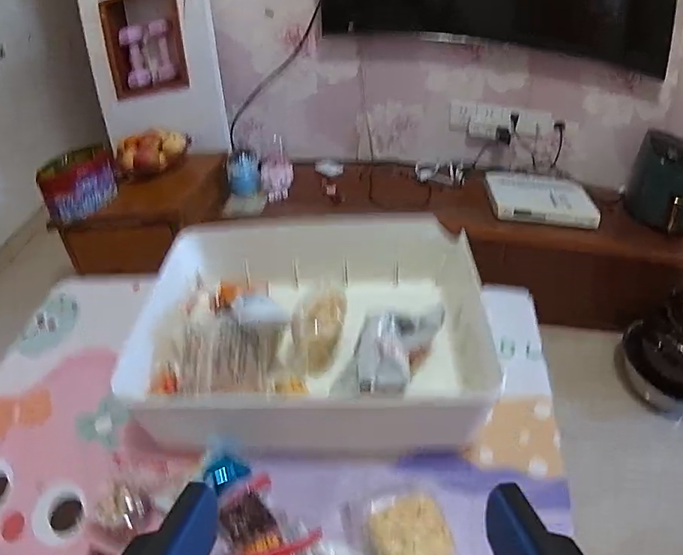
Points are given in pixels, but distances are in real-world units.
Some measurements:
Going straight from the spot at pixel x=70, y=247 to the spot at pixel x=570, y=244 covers 1.50 meters.
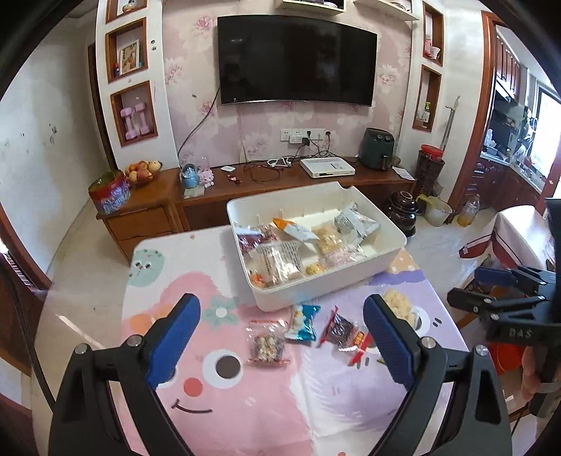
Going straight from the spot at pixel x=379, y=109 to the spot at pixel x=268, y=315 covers 1.77 meters.
